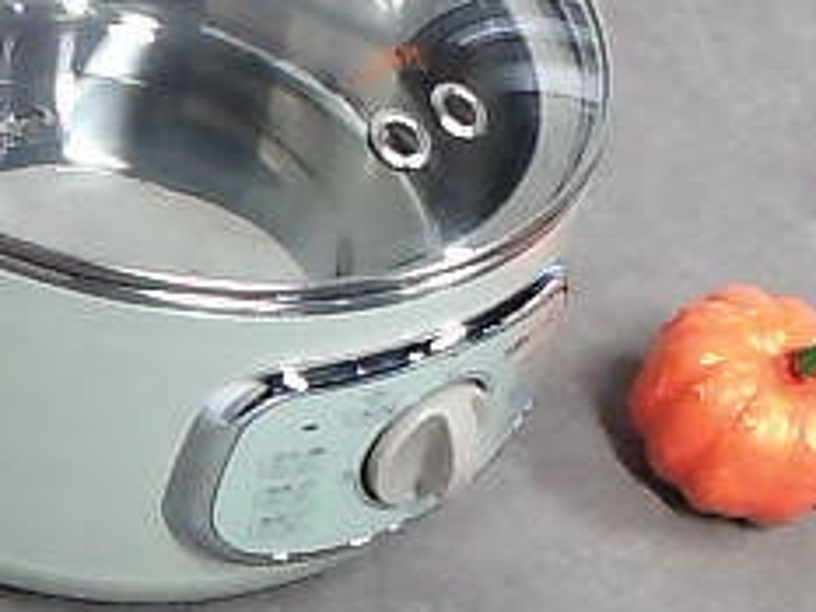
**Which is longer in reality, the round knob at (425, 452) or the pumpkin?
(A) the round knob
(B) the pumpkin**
(B)

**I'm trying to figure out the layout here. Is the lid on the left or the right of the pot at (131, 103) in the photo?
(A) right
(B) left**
(A)

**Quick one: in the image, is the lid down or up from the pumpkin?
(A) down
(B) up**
(B)

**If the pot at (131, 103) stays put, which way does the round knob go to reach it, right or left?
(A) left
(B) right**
(A)

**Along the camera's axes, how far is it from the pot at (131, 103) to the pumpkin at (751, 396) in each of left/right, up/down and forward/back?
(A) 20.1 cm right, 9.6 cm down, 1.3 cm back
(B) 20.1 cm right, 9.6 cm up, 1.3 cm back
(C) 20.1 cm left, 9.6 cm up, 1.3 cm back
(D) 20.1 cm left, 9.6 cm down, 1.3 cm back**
(A)

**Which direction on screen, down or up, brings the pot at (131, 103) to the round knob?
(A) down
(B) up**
(A)

